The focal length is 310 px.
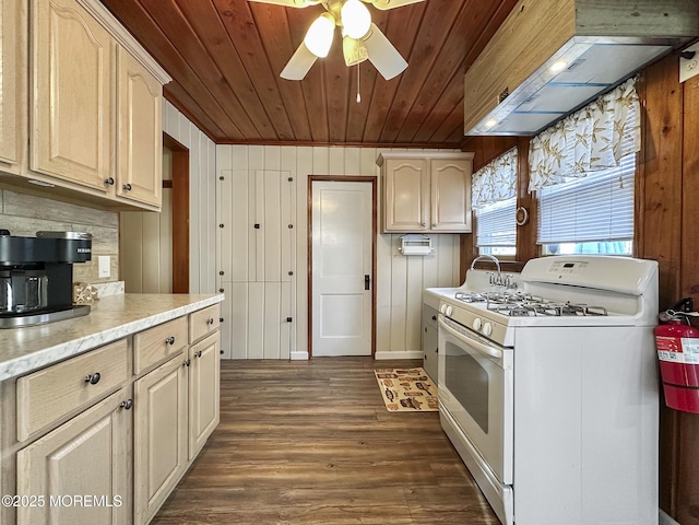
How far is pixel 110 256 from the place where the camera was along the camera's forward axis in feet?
6.32

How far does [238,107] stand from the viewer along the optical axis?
272 cm

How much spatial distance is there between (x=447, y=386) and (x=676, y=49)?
6.42ft

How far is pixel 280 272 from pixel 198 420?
2002mm

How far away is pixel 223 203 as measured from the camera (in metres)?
3.51

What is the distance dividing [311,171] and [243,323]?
1883 mm

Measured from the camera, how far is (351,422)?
7.39 ft

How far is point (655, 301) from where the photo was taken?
135 cm

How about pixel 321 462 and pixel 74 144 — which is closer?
pixel 74 144

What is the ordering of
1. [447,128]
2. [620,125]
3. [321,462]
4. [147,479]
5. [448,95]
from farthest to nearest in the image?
[447,128]
[448,95]
[321,462]
[620,125]
[147,479]

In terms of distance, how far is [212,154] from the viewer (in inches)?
134

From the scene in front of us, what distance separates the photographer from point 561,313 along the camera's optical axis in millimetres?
1460

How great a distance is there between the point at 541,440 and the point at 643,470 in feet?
1.52

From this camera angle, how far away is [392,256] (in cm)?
362

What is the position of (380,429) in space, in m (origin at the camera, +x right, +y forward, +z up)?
(0.21, 2.17, -1.15)

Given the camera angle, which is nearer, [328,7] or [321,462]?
[328,7]

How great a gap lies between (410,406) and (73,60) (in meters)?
2.79

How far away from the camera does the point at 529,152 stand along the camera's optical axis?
2.29 m

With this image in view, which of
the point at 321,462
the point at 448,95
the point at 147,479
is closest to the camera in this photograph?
the point at 147,479

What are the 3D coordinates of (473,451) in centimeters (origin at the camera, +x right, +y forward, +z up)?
(63, 160, -96)

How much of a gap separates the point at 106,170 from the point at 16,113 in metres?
0.41

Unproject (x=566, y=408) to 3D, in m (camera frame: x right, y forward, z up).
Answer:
(0.92, 1.33, -0.62)
